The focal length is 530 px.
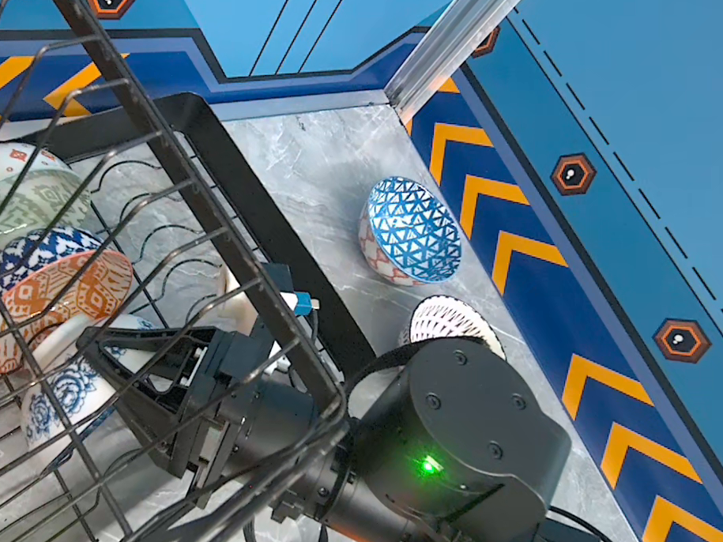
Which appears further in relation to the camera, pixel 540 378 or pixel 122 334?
pixel 540 378

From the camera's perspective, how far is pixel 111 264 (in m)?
0.33

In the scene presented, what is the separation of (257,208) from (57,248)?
219 millimetres

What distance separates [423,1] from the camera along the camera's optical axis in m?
0.69

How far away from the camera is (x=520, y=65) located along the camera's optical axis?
720 mm

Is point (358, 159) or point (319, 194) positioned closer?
point (319, 194)

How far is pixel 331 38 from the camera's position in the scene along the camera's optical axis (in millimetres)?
643

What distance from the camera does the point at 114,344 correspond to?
27.3cm

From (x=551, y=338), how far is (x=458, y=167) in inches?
9.42

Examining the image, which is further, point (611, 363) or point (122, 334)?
point (611, 363)

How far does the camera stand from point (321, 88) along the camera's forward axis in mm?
716

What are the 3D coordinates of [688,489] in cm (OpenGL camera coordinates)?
(33.7, -22.6, -68.6)

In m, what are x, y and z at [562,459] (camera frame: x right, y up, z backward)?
(0.073, -0.069, -0.231)

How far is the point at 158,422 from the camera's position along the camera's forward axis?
0.25 metres

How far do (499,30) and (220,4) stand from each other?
1.214 feet

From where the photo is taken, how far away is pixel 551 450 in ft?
0.75

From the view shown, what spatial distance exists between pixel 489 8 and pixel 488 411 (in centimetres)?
59.6
